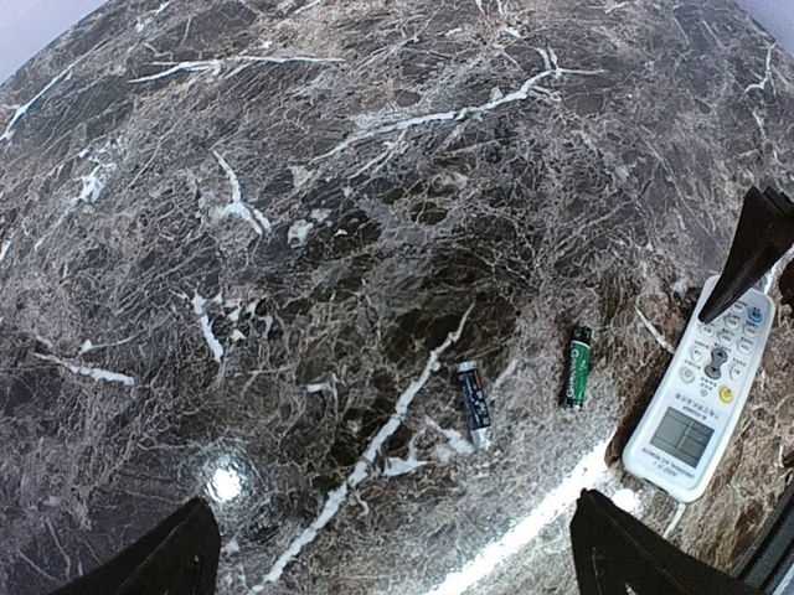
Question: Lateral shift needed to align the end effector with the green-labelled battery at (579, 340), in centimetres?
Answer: Right by 9.4 centimetres.

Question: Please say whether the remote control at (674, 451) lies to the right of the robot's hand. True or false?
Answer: True.

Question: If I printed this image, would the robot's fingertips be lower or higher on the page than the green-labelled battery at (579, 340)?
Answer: Lower.

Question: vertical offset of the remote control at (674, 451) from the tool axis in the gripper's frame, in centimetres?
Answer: Down by 5.2 centimetres.

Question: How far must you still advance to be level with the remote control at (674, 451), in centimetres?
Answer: 6.3 centimetres.

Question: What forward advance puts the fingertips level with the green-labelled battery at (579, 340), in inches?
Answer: 4.4 inches.

